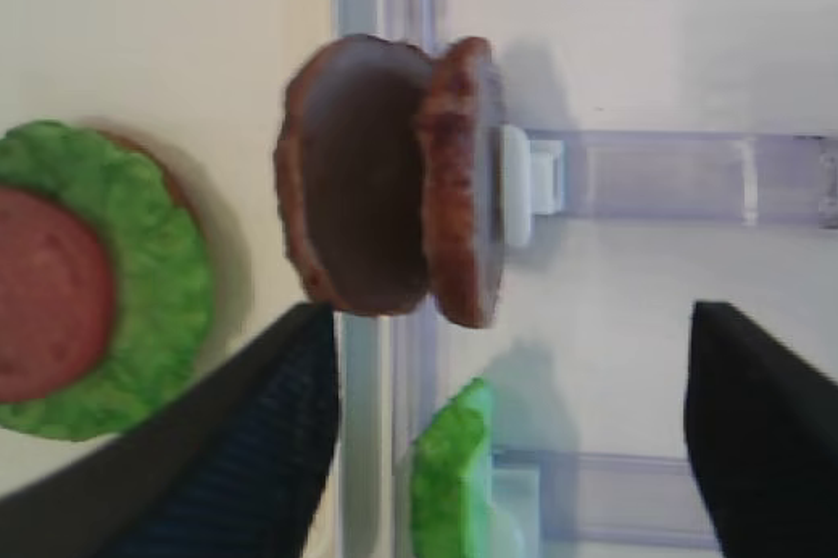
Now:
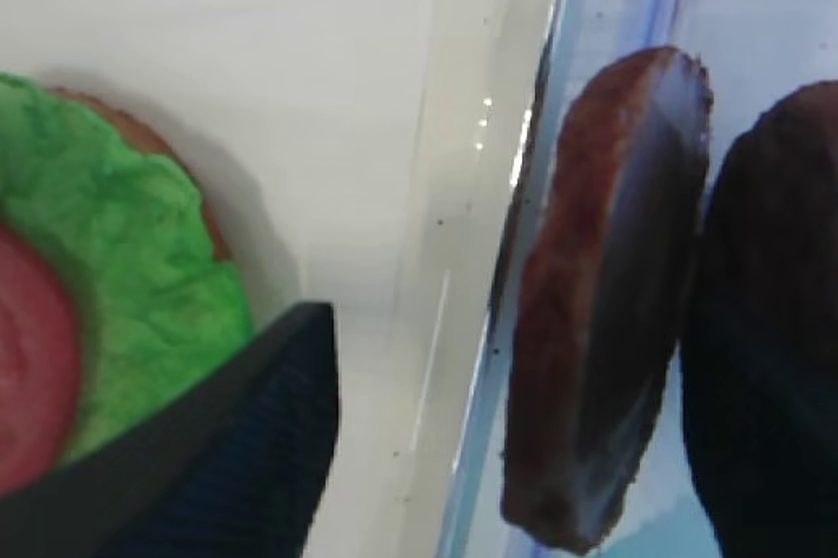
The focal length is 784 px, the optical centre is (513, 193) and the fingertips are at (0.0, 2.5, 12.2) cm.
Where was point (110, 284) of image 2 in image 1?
[121, 231]
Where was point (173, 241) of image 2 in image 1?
[148, 198]
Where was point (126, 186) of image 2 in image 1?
[119, 172]
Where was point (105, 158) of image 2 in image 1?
[104, 157]
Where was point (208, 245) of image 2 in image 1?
[168, 199]
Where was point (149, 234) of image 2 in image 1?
[136, 197]
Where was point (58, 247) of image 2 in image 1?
[91, 214]
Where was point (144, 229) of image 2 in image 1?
[133, 195]
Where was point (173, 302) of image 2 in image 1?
[156, 236]
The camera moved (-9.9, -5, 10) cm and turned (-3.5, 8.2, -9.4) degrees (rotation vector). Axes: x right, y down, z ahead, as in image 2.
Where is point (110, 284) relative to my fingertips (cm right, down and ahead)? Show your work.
Match in image 1: (121, 231)
Lens distortion: small
Corrected for the turn = (121, 231) rotated by (3.5, -8.2, 9.4) degrees = (-28, 104)
Shift in y = 104 - 284 = -180 px
Pixels from centre = 104 - 193 = -89 px
Depth = (focal length * move down - pixels from centre * move ahead) / shift = (784 * (-5) - (-89) * 10) / (-180) = (-3920 - (-890)) / (-180) = -3030 / (-180) = 16.8 cm
Right of the camera = (x - centre x) * depth / focal length = (110 - 513) * 16.8 / 784 = -8.6 cm
Down from the camera = (y - centre y) * depth / focal length = (284 - 193) * 16.8 / 784 = 1.9 cm
From the fingertips = (right, down, depth) - fingertips = (-8.6, 1.9, 16.8) - (0.0, 2.5, 12.2) = (-8.6, -0.6, 4.6) cm
Is that point where the fingertips would close? no
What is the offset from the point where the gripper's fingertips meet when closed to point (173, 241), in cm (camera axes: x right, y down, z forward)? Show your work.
Match in image 1: (148, 198)
Lens distortion: small
Corrected for the turn = (148, 198) rotated by (3.5, -8.2, 9.4) degrees = (8, 74)
Shift in y = 74 - 241 = -167 px
Pixels from centre = 74 - 193 = -119 px
Depth = (focal length * move down - pixels from centre * move ahead) / shift = (784 * (-5) - (-119) * 10) / (-167) = (-3920 - (-1190)) / (-167) = -2730 / (-167) = 16.3 cm
Right of the camera = (x - centre x) * depth / focal length = (173 - 513) * 16.3 / 784 = -7.1 cm
Down from the camera = (y - centre y) * depth / focal length = (241 - 193) * 16.3 / 784 = 1.0 cm
From the fingertips = (right, down, depth) - fingertips = (-7.1, 1.0, 16.3) - (0.0, 2.5, 12.2) = (-7.1, -1.5, 4.1) cm
Is that point where the fingertips would close? no
